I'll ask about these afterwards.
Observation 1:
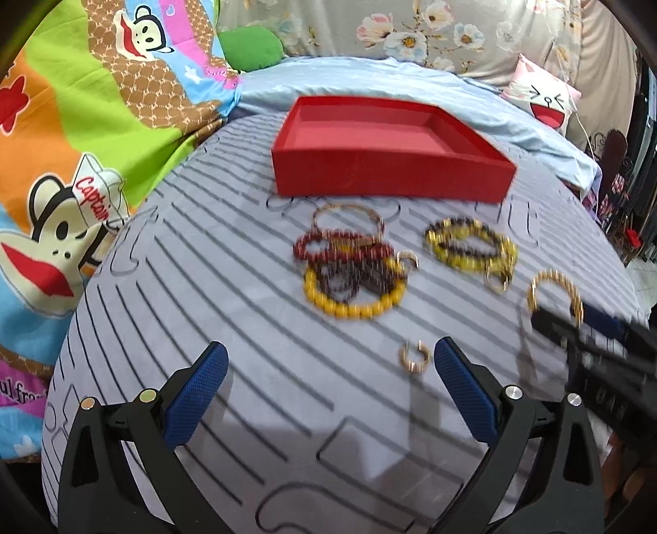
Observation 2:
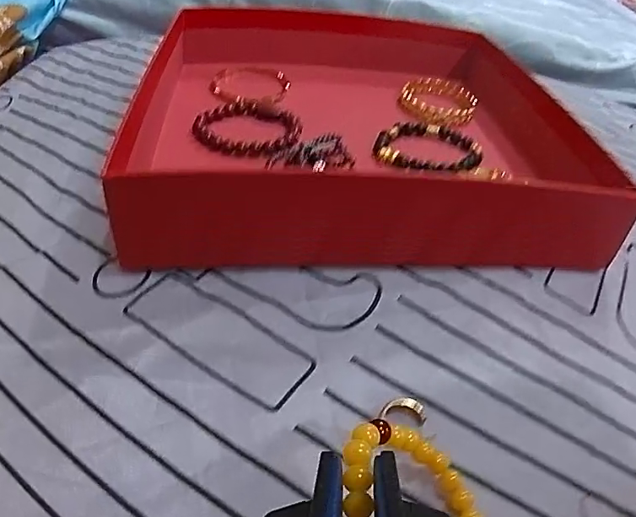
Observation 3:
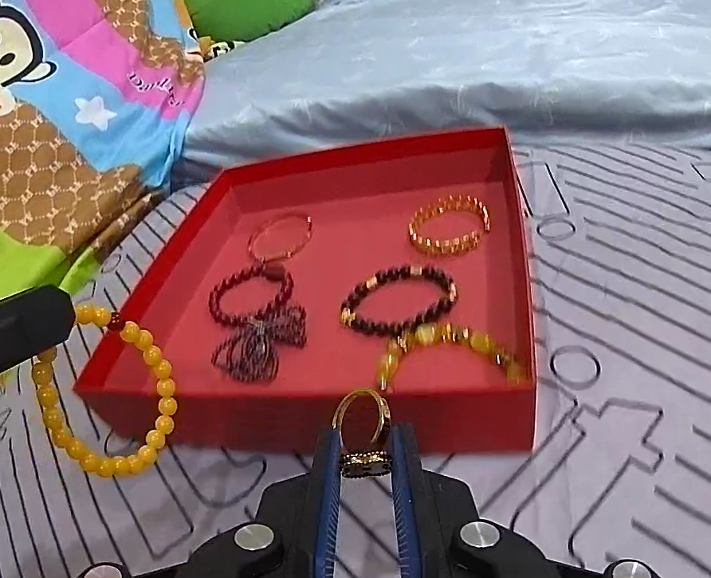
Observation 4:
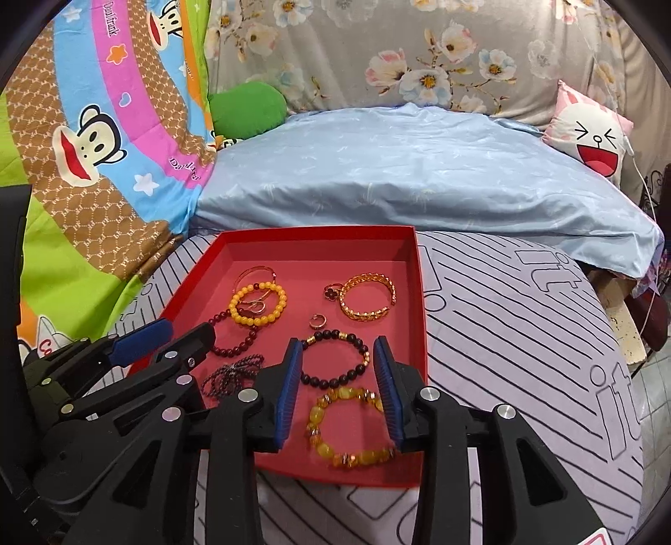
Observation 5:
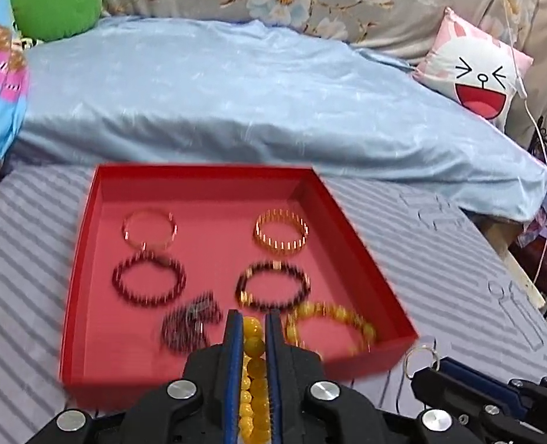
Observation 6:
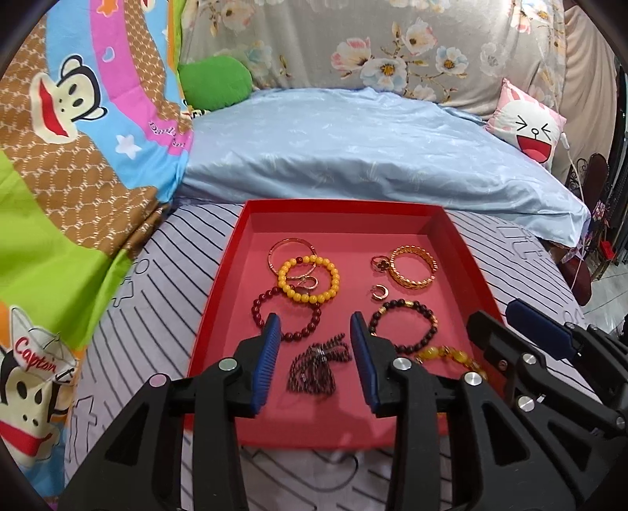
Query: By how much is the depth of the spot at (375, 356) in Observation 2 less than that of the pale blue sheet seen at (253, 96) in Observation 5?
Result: 418mm
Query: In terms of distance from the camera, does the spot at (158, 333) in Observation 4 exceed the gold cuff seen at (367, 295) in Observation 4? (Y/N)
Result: N
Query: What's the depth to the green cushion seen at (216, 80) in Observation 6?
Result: ~713mm
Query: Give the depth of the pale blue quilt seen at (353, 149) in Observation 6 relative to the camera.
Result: ~418mm
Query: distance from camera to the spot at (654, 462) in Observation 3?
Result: ~175mm
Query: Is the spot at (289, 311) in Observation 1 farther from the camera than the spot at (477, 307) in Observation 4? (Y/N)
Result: N
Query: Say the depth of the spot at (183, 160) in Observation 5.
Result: ~523mm
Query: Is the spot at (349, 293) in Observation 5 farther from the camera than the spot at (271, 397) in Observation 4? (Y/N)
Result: Y
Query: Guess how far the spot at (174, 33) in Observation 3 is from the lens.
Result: ~783mm
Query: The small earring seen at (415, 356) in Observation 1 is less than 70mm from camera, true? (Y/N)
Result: N
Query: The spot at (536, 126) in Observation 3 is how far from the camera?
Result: ~461mm
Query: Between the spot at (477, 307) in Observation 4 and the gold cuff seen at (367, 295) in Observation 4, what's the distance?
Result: ~114mm
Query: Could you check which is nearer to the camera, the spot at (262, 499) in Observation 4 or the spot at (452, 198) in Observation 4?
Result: the spot at (262, 499) in Observation 4
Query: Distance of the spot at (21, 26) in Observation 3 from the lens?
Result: ~499mm
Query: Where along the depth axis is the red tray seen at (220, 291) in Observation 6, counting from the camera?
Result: ~193mm
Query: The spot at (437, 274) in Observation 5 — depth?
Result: ~376mm
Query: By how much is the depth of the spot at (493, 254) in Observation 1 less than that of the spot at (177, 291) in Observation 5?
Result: 107mm
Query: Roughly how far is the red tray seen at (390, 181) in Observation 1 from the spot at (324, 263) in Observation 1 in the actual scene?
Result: ~104mm
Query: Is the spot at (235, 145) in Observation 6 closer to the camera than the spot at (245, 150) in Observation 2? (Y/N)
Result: N
